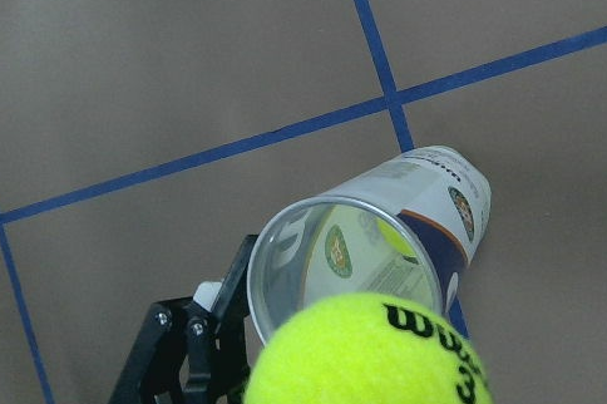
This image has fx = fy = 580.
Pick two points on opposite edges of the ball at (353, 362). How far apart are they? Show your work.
Real size ≈ 5.7 cm
Edges: (256, 362), (480, 362)
Size in pixels = 480 - 256 = 224 px
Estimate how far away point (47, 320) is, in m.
0.534
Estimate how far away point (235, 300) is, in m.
0.246
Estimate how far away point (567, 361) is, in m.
0.388
